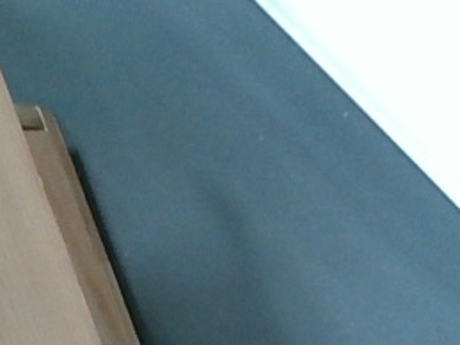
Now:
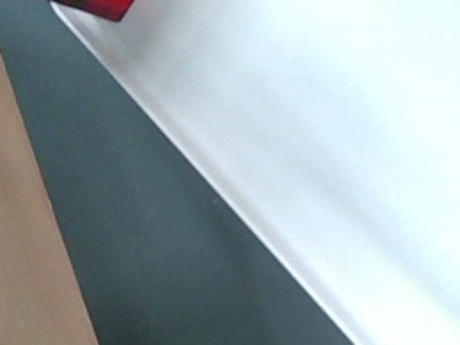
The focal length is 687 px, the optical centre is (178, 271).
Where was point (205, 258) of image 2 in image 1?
[334, 180]
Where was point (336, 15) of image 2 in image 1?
out of view
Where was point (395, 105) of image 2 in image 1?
out of view
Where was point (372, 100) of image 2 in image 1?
out of view
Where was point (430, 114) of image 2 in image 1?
out of view
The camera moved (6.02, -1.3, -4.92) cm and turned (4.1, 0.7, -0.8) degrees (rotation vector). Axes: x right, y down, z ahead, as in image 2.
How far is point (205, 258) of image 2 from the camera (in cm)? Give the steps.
Same point in image 1: (334, 180)
Lens distortion: small
With the camera's turn undone = (334, 180) rotated by (-4.1, -0.7, 0.8) degrees = (325, 232)
Shift in x = 325 - 205 = 120 px
Pixels from centre = 325 - 178 = 147 px
Depth = (focal length · move right - pixels from centre · move ahead) / shift = (687 · 6.02 - 147 · (-4.92)) / 120 = (4135.74 - (-723.24)) / 120 = 4858.98 / 120 = 40.5 cm
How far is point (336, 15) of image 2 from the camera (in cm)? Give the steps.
Same point in image 1: out of view, so can't triangulate
Depth by eye ≈ 34.7 cm
